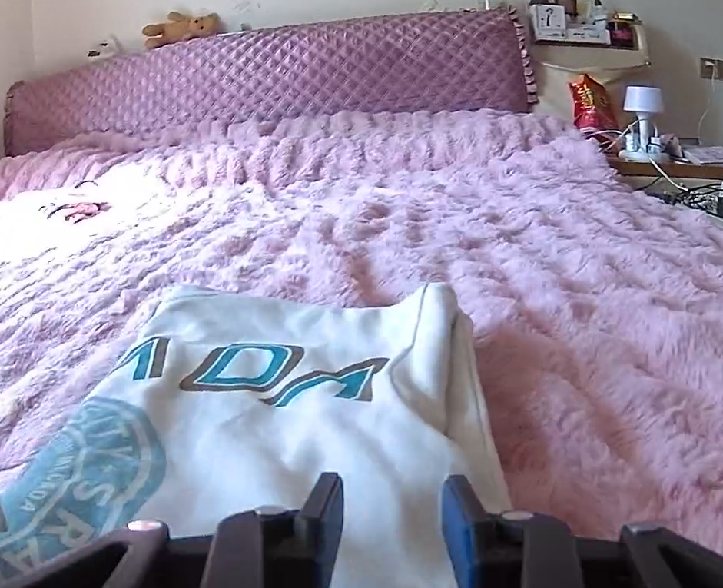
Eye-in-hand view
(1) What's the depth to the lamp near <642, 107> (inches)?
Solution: 51.4 inches
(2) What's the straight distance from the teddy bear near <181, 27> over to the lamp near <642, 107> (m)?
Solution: 1.706 metres
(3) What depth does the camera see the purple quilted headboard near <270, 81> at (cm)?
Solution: 191.0 centimetres
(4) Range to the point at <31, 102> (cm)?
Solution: 197.4 centimetres
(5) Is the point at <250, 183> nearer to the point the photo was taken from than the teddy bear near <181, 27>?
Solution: yes
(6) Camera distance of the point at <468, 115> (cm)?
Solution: 173.1 centimetres
